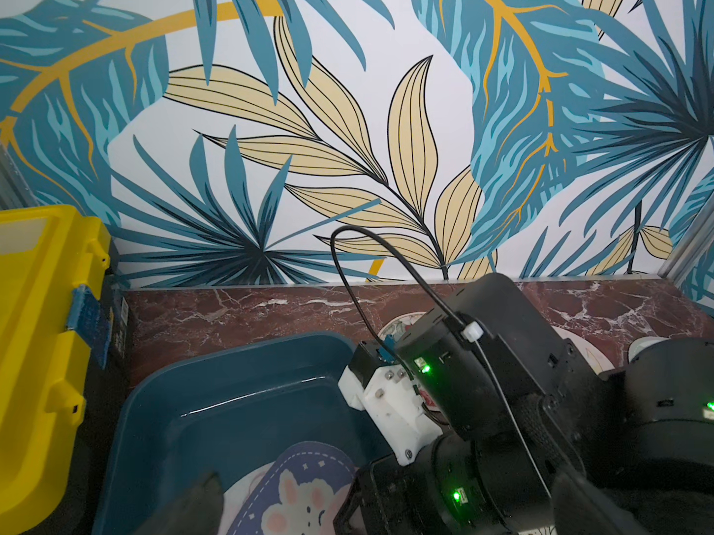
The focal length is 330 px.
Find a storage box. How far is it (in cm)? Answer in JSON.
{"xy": [241, 407], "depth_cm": 41.4}
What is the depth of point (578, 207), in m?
0.637
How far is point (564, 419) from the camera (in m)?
0.144
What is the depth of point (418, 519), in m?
0.206
